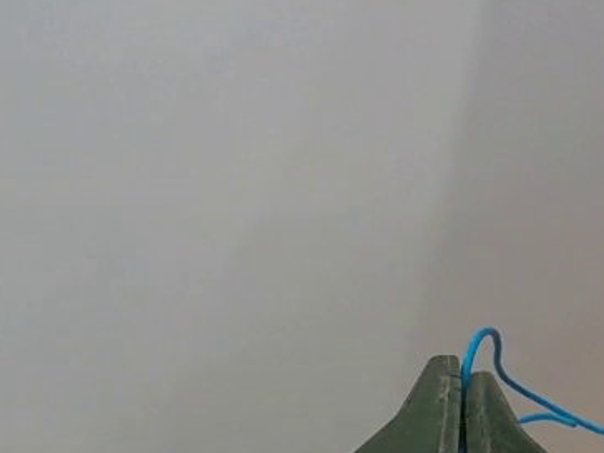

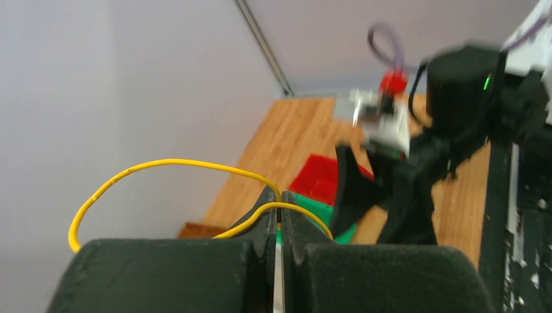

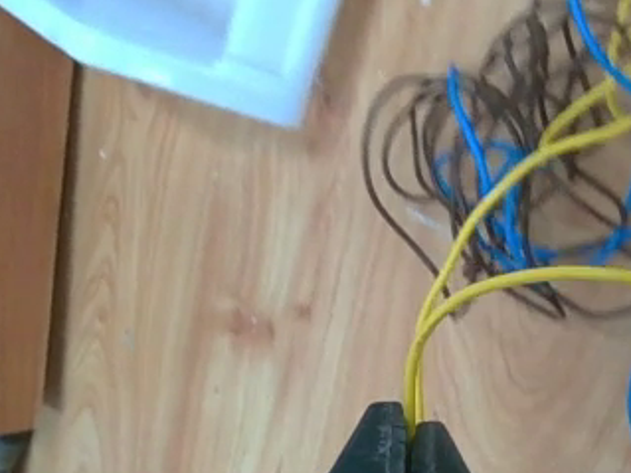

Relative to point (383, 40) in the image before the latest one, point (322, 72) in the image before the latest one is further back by 188 millimeters.
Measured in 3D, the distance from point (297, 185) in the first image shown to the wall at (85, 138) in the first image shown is 179 millimeters.
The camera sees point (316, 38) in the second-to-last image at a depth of 904 millimeters.
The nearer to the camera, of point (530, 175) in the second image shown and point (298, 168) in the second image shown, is point (530, 175) in the second image shown.
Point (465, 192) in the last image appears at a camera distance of 264 millimeters.
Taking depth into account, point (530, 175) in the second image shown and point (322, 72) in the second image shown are 666 millimeters apart.
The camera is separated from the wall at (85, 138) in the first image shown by 623 millimeters.
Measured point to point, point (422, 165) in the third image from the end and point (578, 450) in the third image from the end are 428 millimeters apart.
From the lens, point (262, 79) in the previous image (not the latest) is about 1040 millimeters away.
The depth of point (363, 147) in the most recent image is 295 millimeters.
